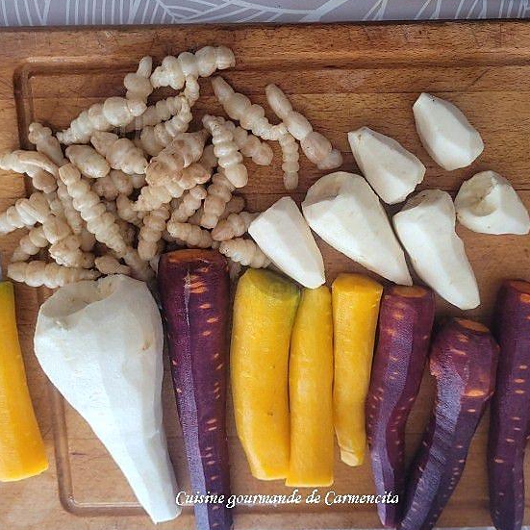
Q: Is the yellow carrot at (263, 368)'s width under 0.05 m? Reply YES or NO.
A: YES
Q: gripper aperture needed for the purple carrot at (396, 386)?
A: I'd estimate 0.027 m.
Q: What is the length of the white root vegetable chunk at (113, 377) at its widest or tallest, whichever is longer?
A: 0.136 m, roughly.
Q: Longest side of the purple carrot at (396, 386) — how long?
A: It's 0.131 m long.
